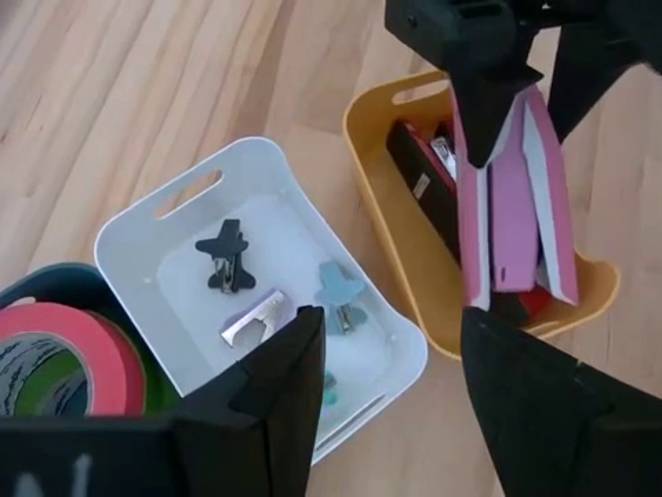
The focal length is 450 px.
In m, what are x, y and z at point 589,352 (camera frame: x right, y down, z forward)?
(0.211, 0.085, 0.350)

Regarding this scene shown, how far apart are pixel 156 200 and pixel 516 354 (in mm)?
271

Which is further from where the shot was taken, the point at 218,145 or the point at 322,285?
the point at 218,145

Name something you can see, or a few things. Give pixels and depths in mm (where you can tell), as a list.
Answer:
- pink stapler (519,193): 278 mm
- dark red stapler (418,163): 357 mm
- white bin (186,193)

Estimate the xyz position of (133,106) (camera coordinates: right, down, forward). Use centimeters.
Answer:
(-17.5, -12.5, 40.4)

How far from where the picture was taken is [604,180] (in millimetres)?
390

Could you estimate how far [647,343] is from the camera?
0.352 metres

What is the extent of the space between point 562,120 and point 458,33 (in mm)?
141

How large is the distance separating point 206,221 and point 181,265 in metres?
0.040

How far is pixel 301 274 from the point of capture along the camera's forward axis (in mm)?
359

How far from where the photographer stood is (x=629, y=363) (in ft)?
1.140

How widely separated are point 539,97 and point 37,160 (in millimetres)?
395

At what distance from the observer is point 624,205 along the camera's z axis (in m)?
0.383

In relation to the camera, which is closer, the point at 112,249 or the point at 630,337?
the point at 112,249

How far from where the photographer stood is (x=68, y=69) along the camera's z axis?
41.5 centimetres

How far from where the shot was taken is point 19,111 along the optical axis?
0.404 meters

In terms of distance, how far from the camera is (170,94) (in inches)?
16.05
